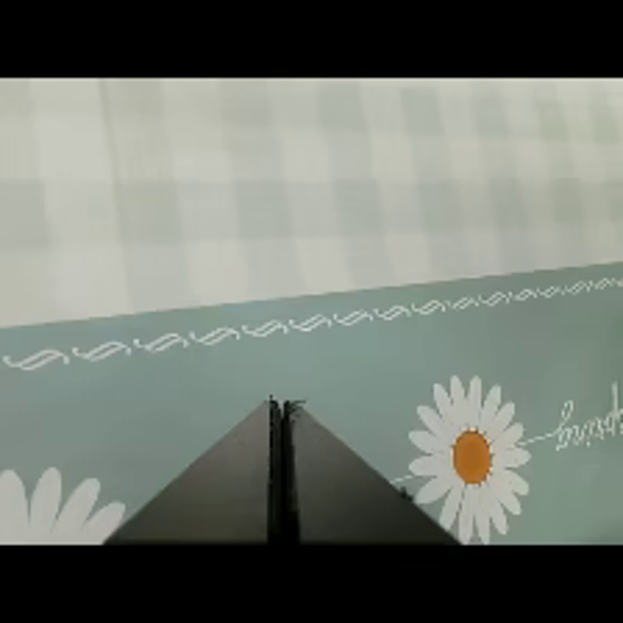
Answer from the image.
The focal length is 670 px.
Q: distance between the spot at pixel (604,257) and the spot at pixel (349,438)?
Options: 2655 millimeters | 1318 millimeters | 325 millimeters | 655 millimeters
325 millimeters

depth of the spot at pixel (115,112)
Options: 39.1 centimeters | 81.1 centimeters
39.1 centimeters

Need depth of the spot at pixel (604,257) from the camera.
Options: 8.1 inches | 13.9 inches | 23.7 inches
23.7 inches

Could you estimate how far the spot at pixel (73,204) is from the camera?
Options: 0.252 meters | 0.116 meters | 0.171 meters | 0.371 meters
0.371 meters

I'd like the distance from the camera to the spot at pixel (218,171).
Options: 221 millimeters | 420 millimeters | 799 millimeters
420 millimeters

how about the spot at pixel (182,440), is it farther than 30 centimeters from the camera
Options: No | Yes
Yes

